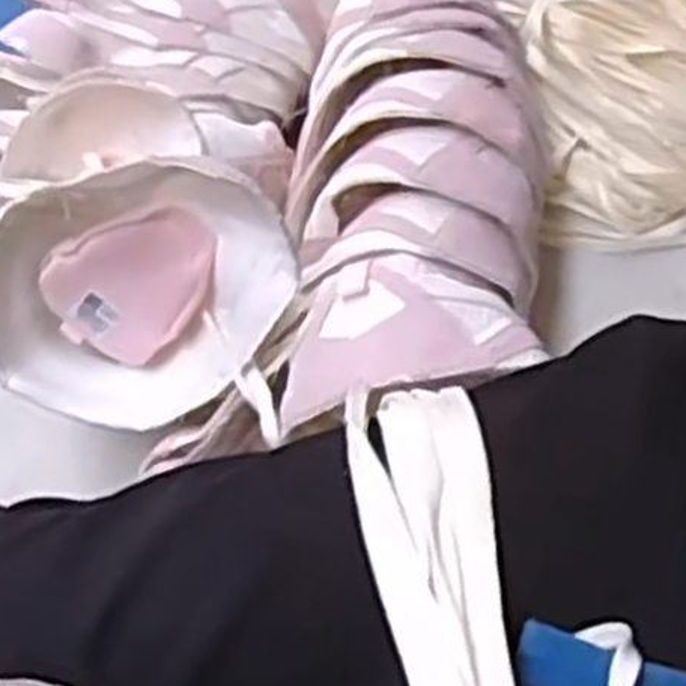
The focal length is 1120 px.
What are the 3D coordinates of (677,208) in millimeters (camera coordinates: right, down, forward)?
(243, -98, 821)

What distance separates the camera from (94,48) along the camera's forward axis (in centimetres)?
70.6

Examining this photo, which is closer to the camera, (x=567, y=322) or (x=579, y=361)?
(x=579, y=361)

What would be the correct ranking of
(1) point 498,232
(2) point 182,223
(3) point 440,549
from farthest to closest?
(1) point 498,232, (2) point 182,223, (3) point 440,549

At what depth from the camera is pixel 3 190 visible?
25.16 inches

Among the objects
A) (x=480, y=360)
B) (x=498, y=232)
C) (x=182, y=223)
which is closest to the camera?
(x=480, y=360)

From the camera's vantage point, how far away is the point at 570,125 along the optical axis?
2.713 feet

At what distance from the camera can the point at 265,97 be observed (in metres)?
0.76

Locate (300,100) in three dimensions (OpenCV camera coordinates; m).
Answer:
(-0.030, -0.171, 0.781)

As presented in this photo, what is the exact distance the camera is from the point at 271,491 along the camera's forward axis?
0.44 metres

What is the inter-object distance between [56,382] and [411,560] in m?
0.35

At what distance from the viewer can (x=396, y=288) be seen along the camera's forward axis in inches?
21.98

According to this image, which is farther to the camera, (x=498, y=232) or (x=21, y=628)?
(x=498, y=232)

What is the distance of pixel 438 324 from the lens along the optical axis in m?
0.55

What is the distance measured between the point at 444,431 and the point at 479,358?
0.12 m

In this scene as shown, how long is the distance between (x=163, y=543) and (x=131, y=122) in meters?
0.28

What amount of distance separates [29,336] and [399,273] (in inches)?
9.59

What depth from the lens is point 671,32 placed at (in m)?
0.81

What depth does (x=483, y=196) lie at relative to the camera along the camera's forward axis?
2.211 ft

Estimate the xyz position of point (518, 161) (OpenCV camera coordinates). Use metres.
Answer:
(0.111, -0.115, 0.708)

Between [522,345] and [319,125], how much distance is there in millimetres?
250

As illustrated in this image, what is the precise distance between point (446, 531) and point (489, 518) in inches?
0.66

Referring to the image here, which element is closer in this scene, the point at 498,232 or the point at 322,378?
the point at 322,378
